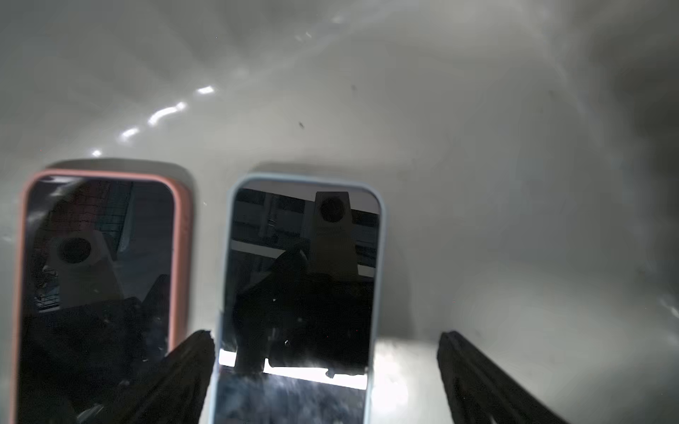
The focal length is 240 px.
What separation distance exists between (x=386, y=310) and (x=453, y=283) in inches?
1.41

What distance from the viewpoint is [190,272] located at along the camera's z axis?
0.121m

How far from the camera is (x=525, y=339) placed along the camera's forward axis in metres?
0.118

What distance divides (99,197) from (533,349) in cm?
22.5

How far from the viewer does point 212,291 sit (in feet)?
0.397

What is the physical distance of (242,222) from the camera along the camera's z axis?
0.377ft

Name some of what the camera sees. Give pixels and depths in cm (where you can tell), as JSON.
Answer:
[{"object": "pink-cased phone", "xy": [99, 256]}, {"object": "blue-cased phone", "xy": [300, 274], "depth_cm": 11.5}]

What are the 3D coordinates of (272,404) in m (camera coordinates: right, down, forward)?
(-0.028, 0.088, 0.114)

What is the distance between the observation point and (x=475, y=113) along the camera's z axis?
0.111 m

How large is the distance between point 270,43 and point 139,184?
0.292ft

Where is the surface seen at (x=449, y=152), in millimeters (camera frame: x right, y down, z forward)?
(56, -25, 113)

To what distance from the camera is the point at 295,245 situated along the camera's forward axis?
0.378 ft

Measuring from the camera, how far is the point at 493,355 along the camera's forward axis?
0.387 feet

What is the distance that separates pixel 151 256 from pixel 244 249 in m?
0.048

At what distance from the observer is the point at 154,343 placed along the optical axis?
11.9 cm
